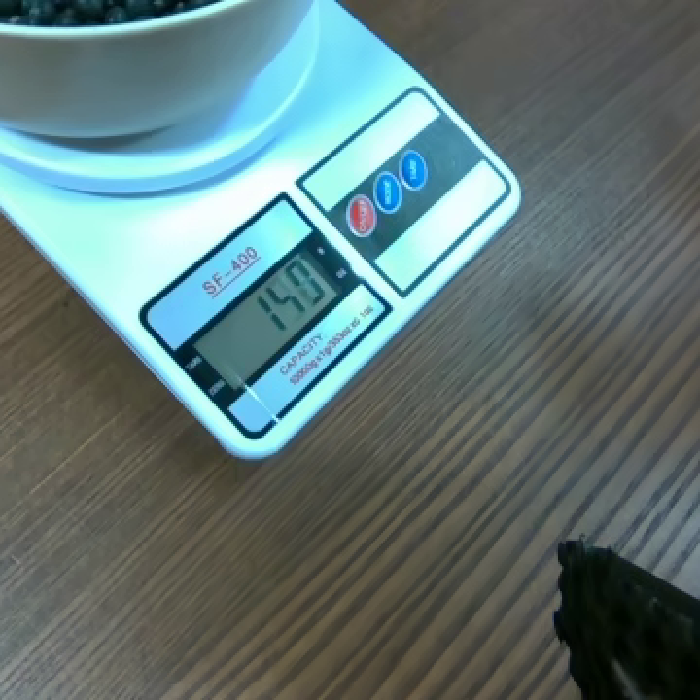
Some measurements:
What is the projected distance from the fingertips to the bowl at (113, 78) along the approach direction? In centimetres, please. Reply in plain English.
Roughly 8.9 cm.
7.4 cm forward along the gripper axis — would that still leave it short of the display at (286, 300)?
Yep.
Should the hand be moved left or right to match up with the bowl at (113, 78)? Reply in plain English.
Easy: left.
